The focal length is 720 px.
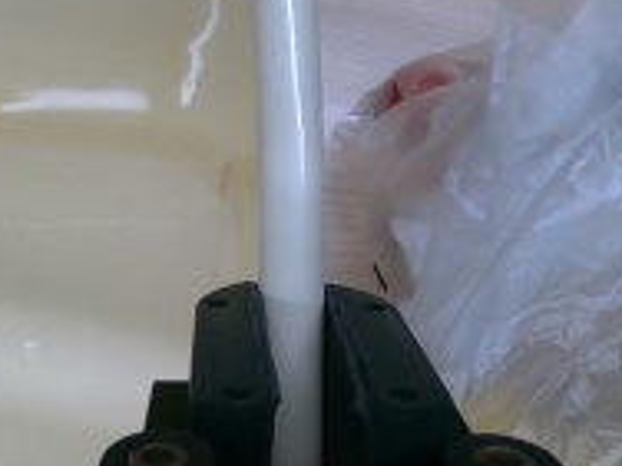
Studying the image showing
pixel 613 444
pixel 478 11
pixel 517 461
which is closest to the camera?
pixel 517 461

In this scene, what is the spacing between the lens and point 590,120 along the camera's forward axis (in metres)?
0.139

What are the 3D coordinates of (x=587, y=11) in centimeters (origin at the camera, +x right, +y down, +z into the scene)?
(5.1, -4.1, 14.5)

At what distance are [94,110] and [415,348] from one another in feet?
0.562

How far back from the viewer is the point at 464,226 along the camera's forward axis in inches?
5.56

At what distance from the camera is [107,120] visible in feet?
0.769

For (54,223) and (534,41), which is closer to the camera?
(534,41)

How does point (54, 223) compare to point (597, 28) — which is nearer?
point (597, 28)

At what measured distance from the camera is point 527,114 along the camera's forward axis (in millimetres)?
142

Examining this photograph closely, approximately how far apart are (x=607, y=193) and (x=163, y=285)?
0.513 feet

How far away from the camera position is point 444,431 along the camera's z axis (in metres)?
0.075

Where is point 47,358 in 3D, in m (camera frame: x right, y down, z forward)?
(-0.092, 0.044, 0.241)

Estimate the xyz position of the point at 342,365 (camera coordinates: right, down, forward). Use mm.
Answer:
(4, 16, 86)

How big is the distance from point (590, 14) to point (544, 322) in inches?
2.30

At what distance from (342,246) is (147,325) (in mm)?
75

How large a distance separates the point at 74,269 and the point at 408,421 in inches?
7.71

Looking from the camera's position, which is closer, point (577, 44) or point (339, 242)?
point (577, 44)

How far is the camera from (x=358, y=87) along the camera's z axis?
0.272 meters

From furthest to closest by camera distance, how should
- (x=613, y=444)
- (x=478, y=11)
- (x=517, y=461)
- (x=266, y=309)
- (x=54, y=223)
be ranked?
(x=478, y=11) → (x=54, y=223) → (x=613, y=444) → (x=266, y=309) → (x=517, y=461)

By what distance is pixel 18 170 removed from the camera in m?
0.248

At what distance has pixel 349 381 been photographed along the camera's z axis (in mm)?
82

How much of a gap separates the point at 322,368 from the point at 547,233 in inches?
2.57

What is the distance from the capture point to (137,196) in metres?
0.254
